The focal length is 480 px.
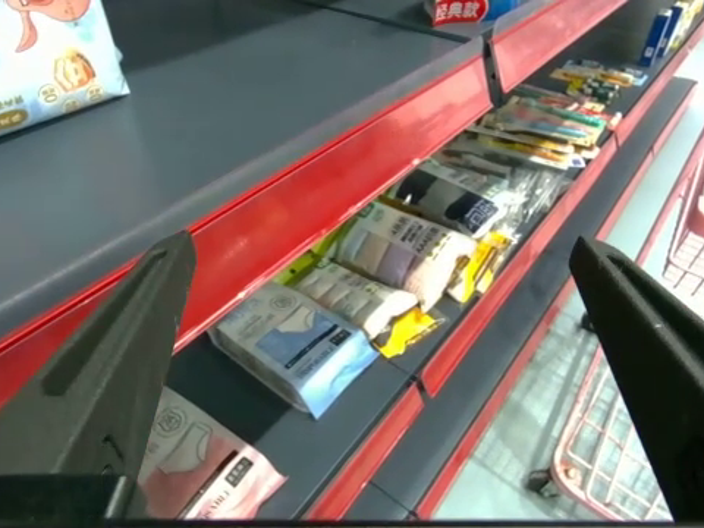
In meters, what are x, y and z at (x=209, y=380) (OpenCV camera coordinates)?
(-0.184, 0.150, 0.611)

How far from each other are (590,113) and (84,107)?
1188mm

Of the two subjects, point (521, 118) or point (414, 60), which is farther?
point (521, 118)

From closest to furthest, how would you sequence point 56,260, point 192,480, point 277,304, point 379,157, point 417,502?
point 56,260 → point 379,157 → point 192,480 → point 277,304 → point 417,502

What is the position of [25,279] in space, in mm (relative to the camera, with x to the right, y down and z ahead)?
(-113, 5, 164)

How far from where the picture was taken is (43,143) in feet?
0.761

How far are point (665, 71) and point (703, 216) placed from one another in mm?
1052

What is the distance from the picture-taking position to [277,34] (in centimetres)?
35.5

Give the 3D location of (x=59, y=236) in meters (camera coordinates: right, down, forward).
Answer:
(-0.110, -0.010, 0.179)

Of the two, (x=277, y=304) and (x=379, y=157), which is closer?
(x=379, y=157)

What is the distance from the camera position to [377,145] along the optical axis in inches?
10.49

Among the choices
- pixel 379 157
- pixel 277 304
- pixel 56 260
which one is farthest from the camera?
pixel 277 304

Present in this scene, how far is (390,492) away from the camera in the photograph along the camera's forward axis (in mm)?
893

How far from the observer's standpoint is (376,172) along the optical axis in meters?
0.268

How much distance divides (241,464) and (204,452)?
42 mm

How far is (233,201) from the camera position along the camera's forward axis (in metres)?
0.204

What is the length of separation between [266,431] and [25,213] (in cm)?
43.7

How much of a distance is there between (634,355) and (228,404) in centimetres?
55.1

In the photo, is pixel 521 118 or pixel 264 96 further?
pixel 521 118

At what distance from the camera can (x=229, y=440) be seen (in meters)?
0.514

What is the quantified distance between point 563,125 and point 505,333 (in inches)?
19.28

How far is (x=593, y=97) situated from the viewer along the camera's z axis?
1.221 meters

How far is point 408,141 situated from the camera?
0.286 m
